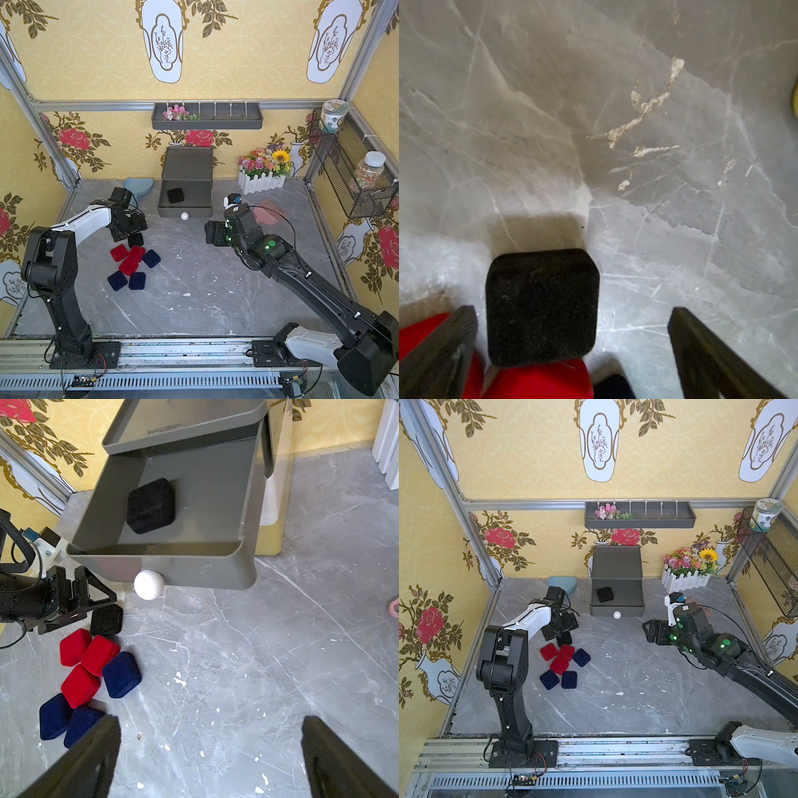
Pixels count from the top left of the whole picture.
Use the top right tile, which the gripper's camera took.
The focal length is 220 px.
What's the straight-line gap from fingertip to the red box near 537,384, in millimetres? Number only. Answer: 62
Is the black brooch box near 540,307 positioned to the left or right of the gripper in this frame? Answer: left
